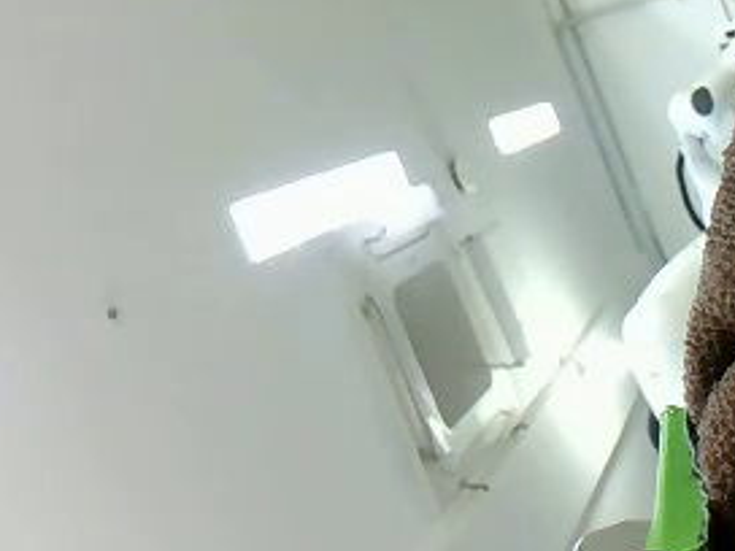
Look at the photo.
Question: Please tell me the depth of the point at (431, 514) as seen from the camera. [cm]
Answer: Around 302.0 cm.

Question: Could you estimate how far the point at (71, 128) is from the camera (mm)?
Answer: Around 2275 mm.

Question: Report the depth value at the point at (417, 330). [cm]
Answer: Around 333.2 cm.

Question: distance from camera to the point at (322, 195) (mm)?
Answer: Around 3138 mm.

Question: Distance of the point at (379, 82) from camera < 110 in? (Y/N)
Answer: N.

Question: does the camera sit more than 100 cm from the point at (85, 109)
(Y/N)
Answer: Y.

